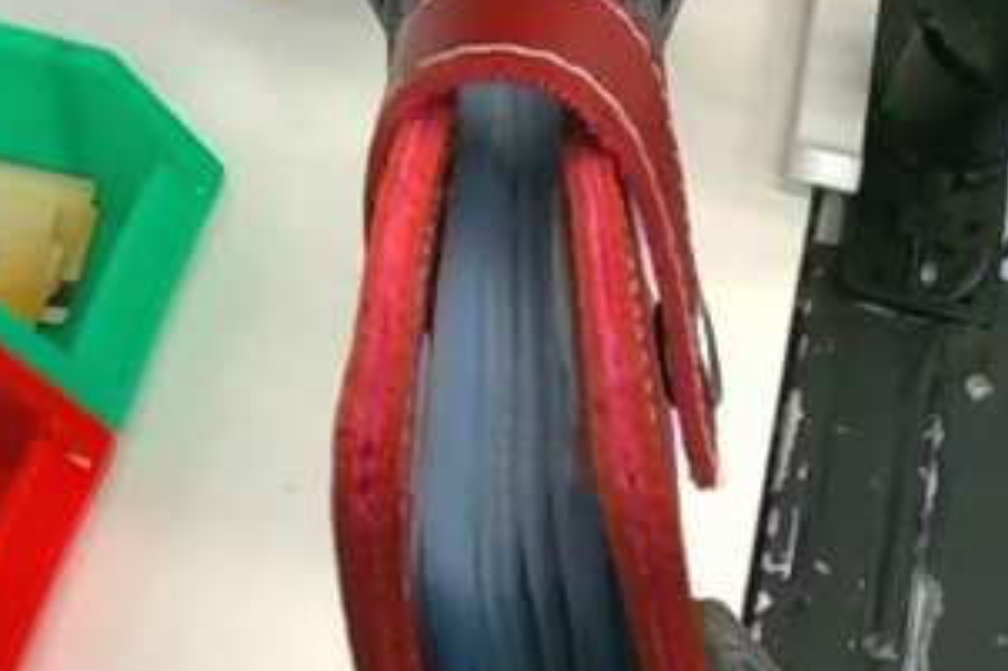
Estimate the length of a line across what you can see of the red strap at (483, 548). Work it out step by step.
Physical size ≈ 2.1 cm
Endpoints: (339, 551), (680, 544)
Size in the image = √((680 - 339)² + (551 - 544)²) = 341 px
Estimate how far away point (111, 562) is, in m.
0.502
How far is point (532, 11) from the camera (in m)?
0.107
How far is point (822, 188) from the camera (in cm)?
63.9
